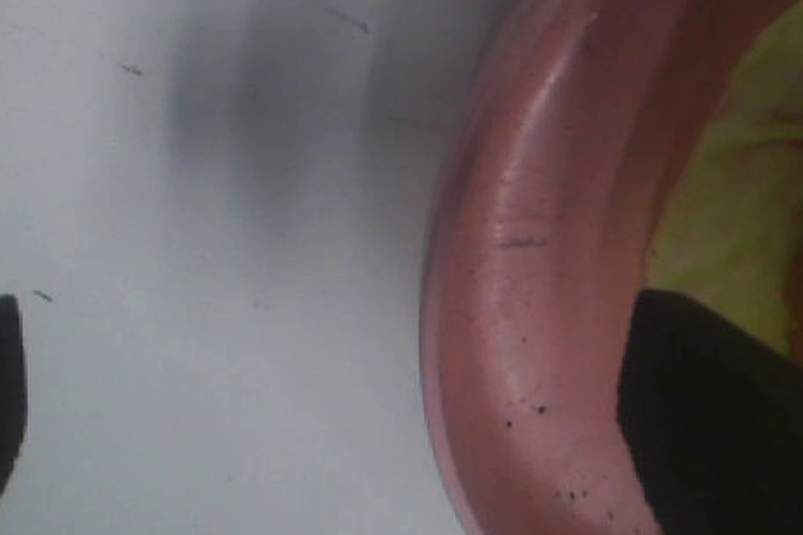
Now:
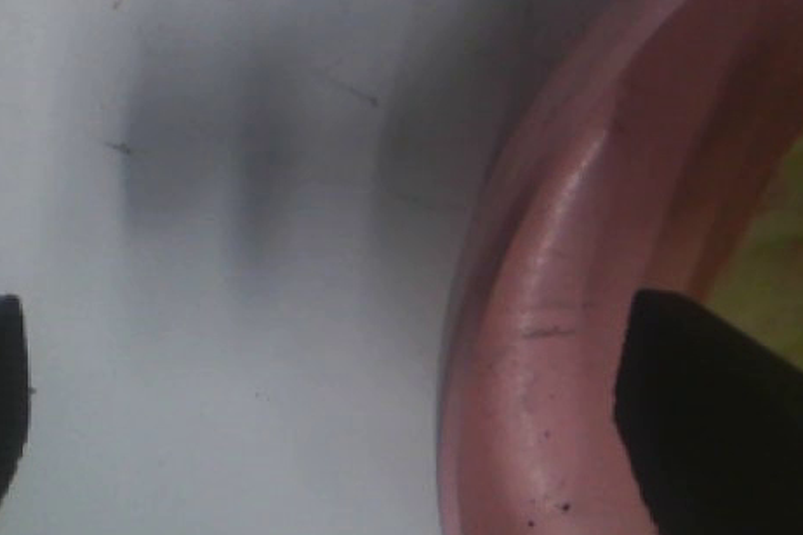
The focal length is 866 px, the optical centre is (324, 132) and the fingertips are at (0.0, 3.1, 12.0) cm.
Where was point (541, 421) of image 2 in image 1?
[518, 327]
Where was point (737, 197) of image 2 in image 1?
[693, 111]
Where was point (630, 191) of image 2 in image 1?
[597, 110]
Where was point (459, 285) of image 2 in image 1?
[436, 199]
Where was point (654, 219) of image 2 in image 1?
[622, 133]
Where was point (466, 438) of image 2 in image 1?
[449, 342]
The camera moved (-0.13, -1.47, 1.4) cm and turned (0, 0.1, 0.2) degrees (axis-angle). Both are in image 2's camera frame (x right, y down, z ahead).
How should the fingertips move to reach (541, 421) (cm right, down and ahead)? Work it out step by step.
Same point in image 1: (518, 327)
Lens distortion: small
Without the rotation = (518, 327) rotated by (0, -0.1, -0.2) degrees = (517, 326)
Shift in y = 326 - 421 = -95 px
Pixels from centre = 326 - 132 = 194 px
Depth = (focal length * move down - pixels from centre * move ahead) / shift = (866 * (-1.47) - 194 * 1.4) / (-95) = (-1273.02 - 271.6) / (-95) = -1544.62 / (-95) = 16.3 cm
Right of the camera = (x - centre x) * depth / focal length = (541 - 324) * 16.3 / 866 = 4.1 cm
Down from the camera = (y - centre y) * depth / focal length = (421 - 132) * 16.3 / 866 = 5.4 cm
From the fingertips = (right, down, depth) - fingertips = (4.1, 5.4, 16.3) - (0.0, 3.1, 12.0) = (4.1, 2.3, 4.3) cm
Between the fingers? no
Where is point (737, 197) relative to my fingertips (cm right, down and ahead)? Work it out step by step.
Same point in image 1: (693, 111)
Lens distortion: small
Without the rotation = (693, 111) rotated by (0, -0.1, -0.2) degrees = (691, 110)
Shift in y = 110 - 197 = -87 px
Pixels from centre = 110 - 132 = -22 px
Depth = (focal length * move down - pixels from centre * move ahead) / shift = (866 * (-1.47) - (-22) * 1.4) / (-87) = (-1273.02 - (-30.8)) / (-87) = -1242.22 / (-87) = 14.3 cm
Right of the camera = (x - centre x) * depth / focal length = (737 - 324) * 14.3 / 866 = 6.8 cm
Down from the camera = (y - centre y) * depth / focal length = (197 - 132) * 14.3 / 866 = 1.1 cm
From the fingertips = (right, down, depth) - fingertips = (6.8, 1.1, 14.3) - (0.0, 3.1, 12.0) = (6.8, -2.0, 2.3) cm
Between the fingers? no
